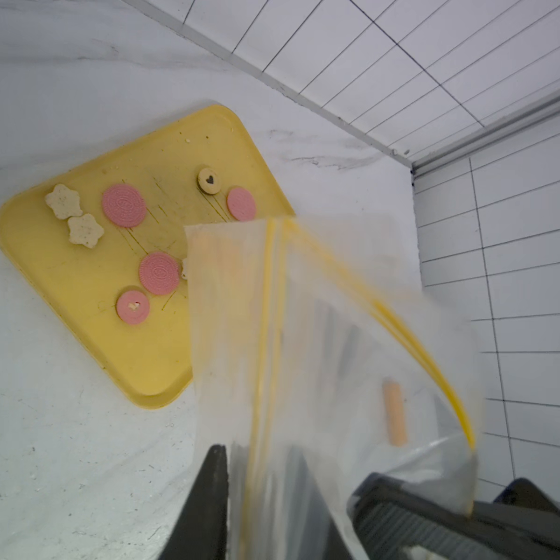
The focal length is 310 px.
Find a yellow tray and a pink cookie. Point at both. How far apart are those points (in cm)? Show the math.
Yellow tray: at (78, 276), depth ≈ 28.8 cm
Pink cookie: at (124, 206), depth ≈ 32.1 cm
Gap across the image ≈ 7.4 cm
Depth gap = 32.1 - 28.8 = 3.3 cm
Straight-line distance = √(gap across the image² + depth gap²) = √(7.4² + 3.3²) = 8.1 cm
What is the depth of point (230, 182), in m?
0.409
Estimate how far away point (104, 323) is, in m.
0.295
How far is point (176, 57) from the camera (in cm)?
38.9
